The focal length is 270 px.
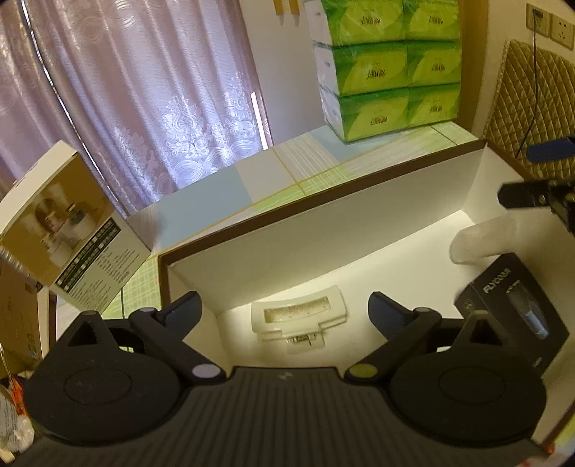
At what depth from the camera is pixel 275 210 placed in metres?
0.20

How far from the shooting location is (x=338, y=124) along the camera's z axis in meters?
0.42

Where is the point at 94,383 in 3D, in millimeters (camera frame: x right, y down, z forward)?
(-46, 37, 44)

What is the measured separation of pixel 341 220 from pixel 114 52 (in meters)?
1.11

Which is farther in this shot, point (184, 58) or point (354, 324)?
point (184, 58)

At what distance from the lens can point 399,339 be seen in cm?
7.4

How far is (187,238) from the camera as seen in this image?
35.2 cm

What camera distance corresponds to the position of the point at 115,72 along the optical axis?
0.78 meters

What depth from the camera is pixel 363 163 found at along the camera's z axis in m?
0.40

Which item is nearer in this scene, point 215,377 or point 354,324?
point 215,377

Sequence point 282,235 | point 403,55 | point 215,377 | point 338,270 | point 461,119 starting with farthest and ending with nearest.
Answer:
point 461,119 → point 403,55 → point 338,270 → point 282,235 → point 215,377

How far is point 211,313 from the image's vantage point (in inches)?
9.97

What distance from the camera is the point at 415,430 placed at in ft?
0.12

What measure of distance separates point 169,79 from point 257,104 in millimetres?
430

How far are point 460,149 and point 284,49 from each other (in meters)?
0.81

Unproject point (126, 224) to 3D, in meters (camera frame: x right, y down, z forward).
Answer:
(-0.196, -0.006, 0.289)

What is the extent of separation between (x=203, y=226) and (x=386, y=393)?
34.3 centimetres

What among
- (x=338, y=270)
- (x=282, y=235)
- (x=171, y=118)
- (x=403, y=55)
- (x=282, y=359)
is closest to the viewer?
(x=282, y=235)

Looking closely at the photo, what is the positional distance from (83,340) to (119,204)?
1.25m

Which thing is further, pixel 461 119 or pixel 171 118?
pixel 171 118

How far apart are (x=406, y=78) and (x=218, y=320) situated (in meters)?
0.45

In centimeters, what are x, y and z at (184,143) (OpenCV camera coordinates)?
(-46.8, -39.7, 114.5)

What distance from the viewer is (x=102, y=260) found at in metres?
0.27
